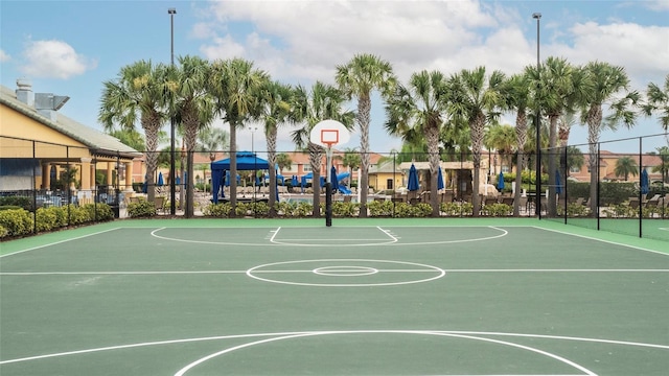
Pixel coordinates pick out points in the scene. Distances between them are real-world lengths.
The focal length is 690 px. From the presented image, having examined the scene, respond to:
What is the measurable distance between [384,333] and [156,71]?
2185cm

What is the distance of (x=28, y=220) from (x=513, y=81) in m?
18.1

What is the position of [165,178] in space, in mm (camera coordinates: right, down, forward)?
(-19454, -1144, 79750)

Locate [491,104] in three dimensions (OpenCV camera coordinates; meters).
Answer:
(6.03, -3.19, 26.53)

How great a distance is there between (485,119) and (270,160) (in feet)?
28.6

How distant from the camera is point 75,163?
30.5 meters

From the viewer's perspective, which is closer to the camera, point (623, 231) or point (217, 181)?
point (623, 231)

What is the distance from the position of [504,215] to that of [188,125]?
13.0 m

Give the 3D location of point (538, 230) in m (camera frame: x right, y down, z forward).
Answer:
(6.32, 1.31, 21.41)

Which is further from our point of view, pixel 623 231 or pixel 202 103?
pixel 202 103

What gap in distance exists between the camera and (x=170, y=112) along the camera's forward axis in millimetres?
26531

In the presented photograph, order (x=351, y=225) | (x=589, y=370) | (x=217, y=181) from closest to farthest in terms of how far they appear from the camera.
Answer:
(x=589, y=370)
(x=351, y=225)
(x=217, y=181)

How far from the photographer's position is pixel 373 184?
256 feet

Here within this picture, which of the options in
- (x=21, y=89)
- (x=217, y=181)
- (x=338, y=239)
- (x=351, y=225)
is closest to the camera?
(x=338, y=239)

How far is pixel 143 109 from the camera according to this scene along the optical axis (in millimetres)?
26719

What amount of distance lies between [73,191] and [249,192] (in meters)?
29.9

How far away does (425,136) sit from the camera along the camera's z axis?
27.7 m

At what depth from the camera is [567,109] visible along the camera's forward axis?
90.5ft

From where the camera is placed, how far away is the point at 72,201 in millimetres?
24094

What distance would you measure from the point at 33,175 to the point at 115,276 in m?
8.65

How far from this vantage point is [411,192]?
30.8 m

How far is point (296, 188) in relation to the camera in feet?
206

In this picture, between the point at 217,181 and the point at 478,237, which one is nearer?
the point at 478,237
